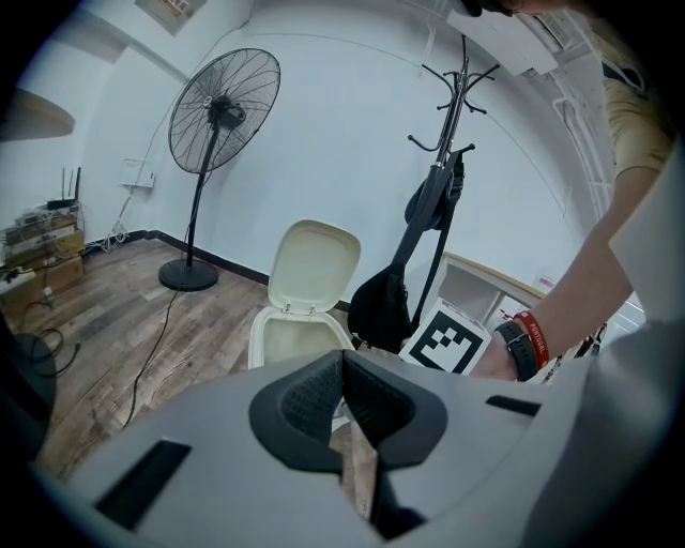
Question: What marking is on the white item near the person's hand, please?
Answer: A black-and-white square marker

Question: Find the depth of the point located at <384, 304>.
Answer: Approximately 20.3 inches.

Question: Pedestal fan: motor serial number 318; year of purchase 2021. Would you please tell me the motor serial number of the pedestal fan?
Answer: The pedestal fan's motor serial number is 318.

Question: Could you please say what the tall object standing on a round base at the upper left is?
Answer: A black pedestal fan

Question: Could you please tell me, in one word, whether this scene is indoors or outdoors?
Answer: Indoors

Question: Judge whether the surface at <210, 194> lies more than 91 inches away from the camera. Write 1 for yes and 0 for no.
Answer: 0

Question: does the camera sit more than 30 inches from the surface at <467, 307>
Write 1 for yes and 0 for no.
Answer: 1

